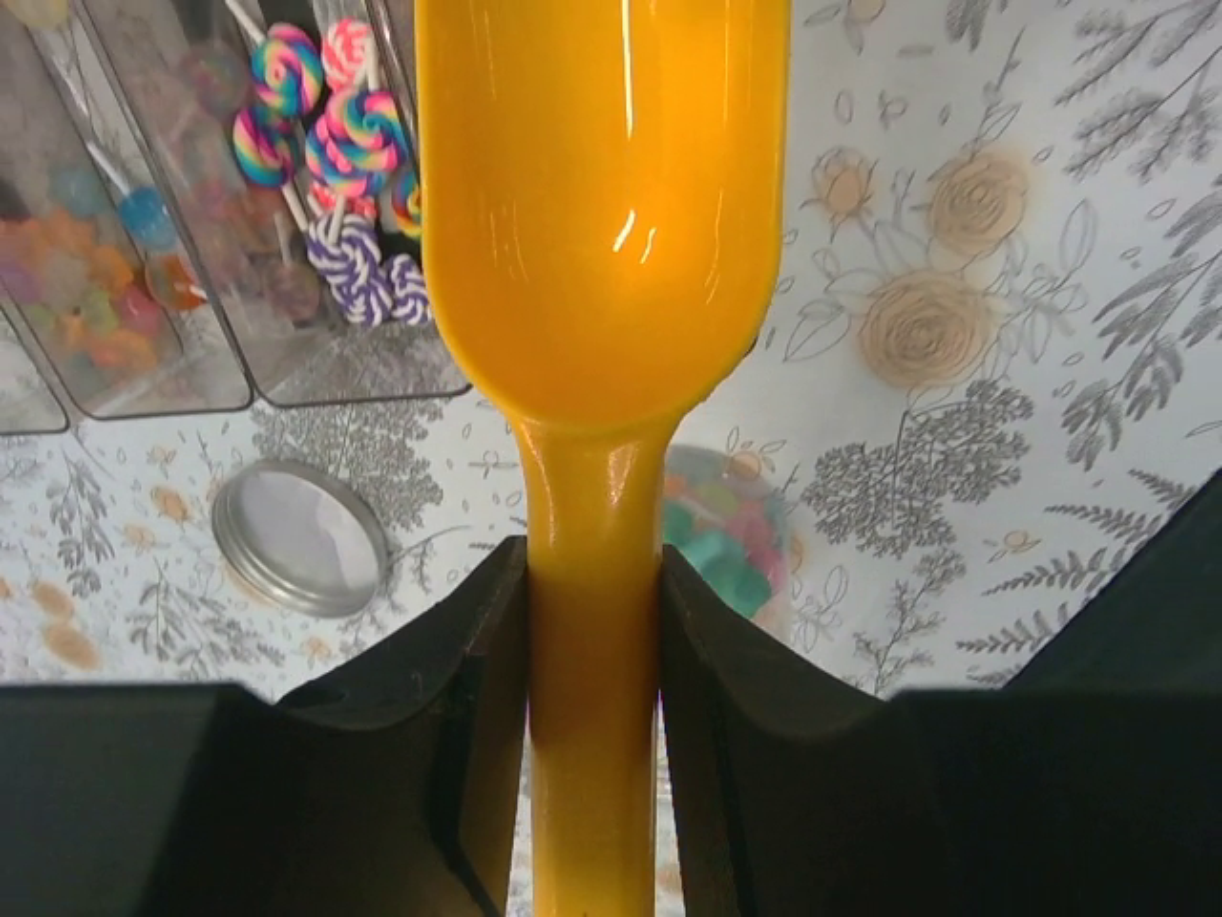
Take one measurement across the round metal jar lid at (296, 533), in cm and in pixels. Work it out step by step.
Physical size ≈ 8.7 cm
Opposite edges: (237, 474), (367, 604)
Size in the image = sqrt((367 - 237)^2 + (604 - 474)^2) = 184 px
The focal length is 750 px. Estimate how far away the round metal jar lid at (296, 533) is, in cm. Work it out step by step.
Depth = focal length * physical size / size in the image = 750 * 8.7 / 184 = 35.5 cm
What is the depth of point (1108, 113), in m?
0.200
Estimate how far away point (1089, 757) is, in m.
0.032
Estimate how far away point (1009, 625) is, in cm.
29.5
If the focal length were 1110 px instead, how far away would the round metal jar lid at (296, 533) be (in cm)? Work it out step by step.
Depth = focal length * physical size / size in the image = 1110 * 8.7 / 184 = 52.5 cm
